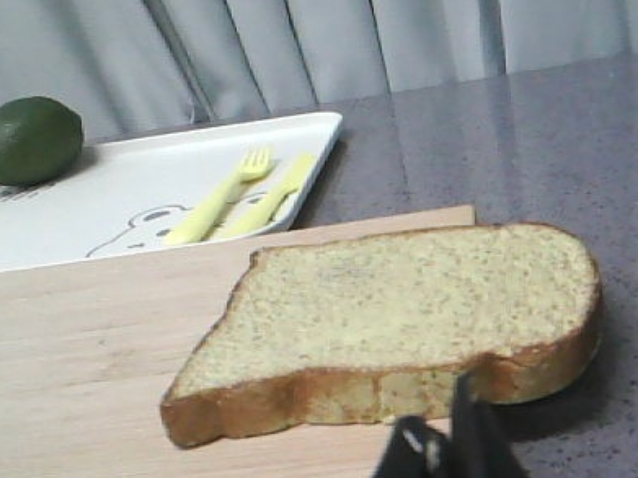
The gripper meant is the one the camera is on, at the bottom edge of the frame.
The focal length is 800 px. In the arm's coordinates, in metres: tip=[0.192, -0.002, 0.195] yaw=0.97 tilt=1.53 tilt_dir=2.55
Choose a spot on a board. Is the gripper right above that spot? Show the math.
Board: pixel (62, 452)
Spot straight below the gripper: below the image
Offset right in the image ≈ -0.142 m
Offset up in the image ≈ 0.127 m
Image right, in the arm's axes = (cos(yaw), sin(yaw)) = (cos(0.97), sin(0.97)) = (0.565, 0.825)
Image up, in the arm's axes = (-sin(yaw), cos(yaw)) = (-0.825, 0.565)
Move = offset right · image right + offset up · image up = -0.142 · (0.565, 0.825) + 0.127 · (-0.825, 0.565) = (-0.185, -0.045) m
Target = tip + move = (0.192, -0.002) + (-0.185, -0.045) = (0.007, -0.047) m
Distance to move = √((-0.185)² + (-0.045)²) = 0.190 m
Lined up (within 0.02 m)? 0.190 ≥ 0.02, so no
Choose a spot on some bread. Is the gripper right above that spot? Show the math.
Bread: pixel (405, 312)
Spot straight below the gripper: below the image
Offset right in the image ≈ -0.023 m
Offset up in the image ≈ 0.155 m
Image right, in the arm's axes = (cos(yaw), sin(yaw)) = (cos(0.97), sin(0.97)) = (0.565, 0.825)
Image up, in the arm's axes = (-sin(yaw), cos(yaw)) = (-0.825, 0.565)
Move = offset right · image right + offset up · image up = -0.023 · (0.565, 0.825) + 0.155 · (-0.825, 0.565) = (-0.141, 0.069) m
Target = tip + move = (0.192, -0.002) + (-0.141, 0.069) = (0.051, 0.067) m
Distance to move = √((-0.141)² + 0.069²) = 0.157 m
Lined up (within 0.02 m)? 0.157 ≥ 0.02, so no
